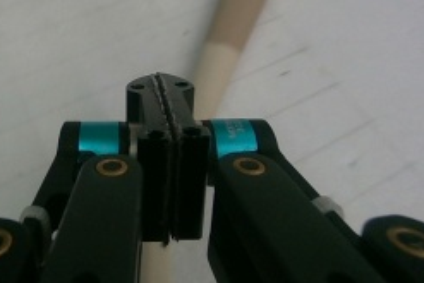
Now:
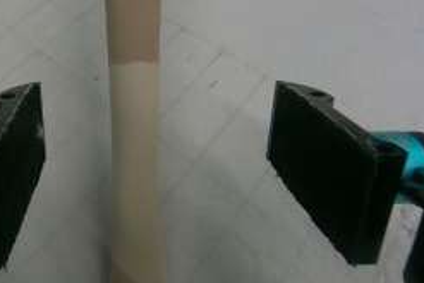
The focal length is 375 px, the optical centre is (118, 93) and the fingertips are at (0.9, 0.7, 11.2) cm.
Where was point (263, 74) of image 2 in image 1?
[335, 81]
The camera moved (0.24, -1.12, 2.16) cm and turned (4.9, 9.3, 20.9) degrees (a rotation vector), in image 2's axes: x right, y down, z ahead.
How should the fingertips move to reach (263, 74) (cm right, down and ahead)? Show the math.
In image 1: (335, 81)
Lens distortion: small
Without the rotation = (335, 81) rotated by (-4.9, -9.3, -20.9) degrees = (249, 52)
Parallax in y = 52 - 74 = -22 px
Pixels from centre = 52 - 93 = -41 px
Depth = (focal length * move down - pixels from centre * move ahead) / parallax = (375 * (-1.12) - (-41) * 2.16) / (-22) = (-420 - (-88.56)) / (-22) = -331.44 / (-22) = 15.1 cm
Right of the camera = (x - centre x) * depth / focal length = (263 - 118) * 15.1 / 375 = 5.8 cm
Down from the camera = (y - centre y) * depth / focal length = (74 - 93) * 15.1 / 375 = -0.8 cm
From the fingertips = (right, down, depth) - fingertips = (5.8, -0.8, 15.1) - (0.9, 0.7, 11.2) = (4.9, -1.5, 3.9) cm
Would closing now pinch that exact spot? no
